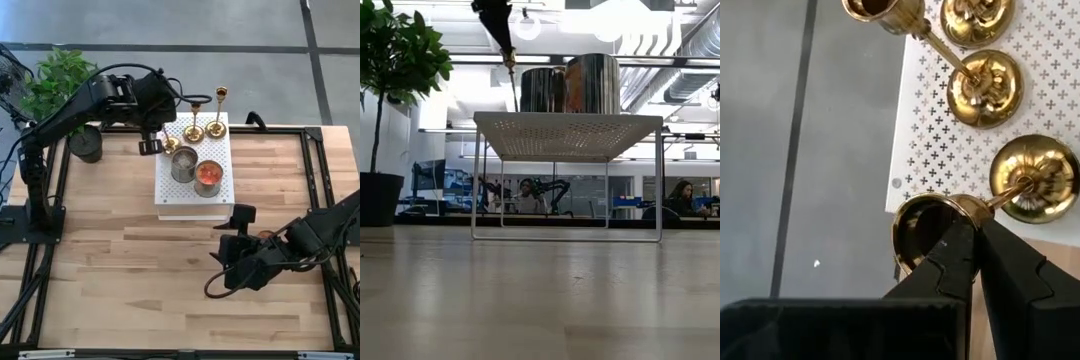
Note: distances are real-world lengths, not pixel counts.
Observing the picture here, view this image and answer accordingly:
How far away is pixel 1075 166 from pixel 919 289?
18.7 centimetres

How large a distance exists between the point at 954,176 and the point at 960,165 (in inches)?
0.43

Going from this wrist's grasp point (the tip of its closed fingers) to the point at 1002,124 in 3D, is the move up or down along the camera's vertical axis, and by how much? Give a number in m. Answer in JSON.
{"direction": "up", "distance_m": 0.066}

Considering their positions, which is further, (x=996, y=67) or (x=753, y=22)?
(x=753, y=22)

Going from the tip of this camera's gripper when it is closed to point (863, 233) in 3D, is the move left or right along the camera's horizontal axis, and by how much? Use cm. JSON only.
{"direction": "left", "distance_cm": 19.8}

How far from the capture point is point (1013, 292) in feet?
0.21

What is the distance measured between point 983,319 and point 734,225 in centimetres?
209.1

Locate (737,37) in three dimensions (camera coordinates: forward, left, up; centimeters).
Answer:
(223.2, 102.6, 91.3)

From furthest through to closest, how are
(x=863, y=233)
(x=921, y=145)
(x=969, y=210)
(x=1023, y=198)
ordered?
1. (x=863, y=233)
2. (x=921, y=145)
3. (x=1023, y=198)
4. (x=969, y=210)

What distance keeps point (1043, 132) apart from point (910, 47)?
0.498ft

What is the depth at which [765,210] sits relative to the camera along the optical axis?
2024mm

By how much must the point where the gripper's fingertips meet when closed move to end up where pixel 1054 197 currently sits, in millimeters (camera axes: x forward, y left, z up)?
(103, -80, 8)

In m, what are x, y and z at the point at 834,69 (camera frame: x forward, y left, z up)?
(1.773, 0.337, 0.583)

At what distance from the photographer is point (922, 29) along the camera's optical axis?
16.7 cm

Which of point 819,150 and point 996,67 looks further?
point 819,150

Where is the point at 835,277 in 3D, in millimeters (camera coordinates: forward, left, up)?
(1719, 323, -501)

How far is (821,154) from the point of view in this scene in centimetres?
180.0

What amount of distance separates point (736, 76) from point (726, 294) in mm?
1379

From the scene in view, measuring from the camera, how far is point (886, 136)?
157.6 centimetres

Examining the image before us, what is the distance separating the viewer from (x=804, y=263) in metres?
1.84

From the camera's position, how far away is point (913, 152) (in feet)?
0.99

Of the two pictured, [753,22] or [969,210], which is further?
[753,22]

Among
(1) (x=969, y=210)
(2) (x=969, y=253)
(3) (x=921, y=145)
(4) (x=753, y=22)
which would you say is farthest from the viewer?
(4) (x=753, y=22)

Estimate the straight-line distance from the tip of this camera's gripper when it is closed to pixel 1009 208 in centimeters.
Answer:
13.7

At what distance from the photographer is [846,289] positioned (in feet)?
5.50

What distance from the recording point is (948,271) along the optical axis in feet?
0.22

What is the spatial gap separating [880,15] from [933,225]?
9.2cm
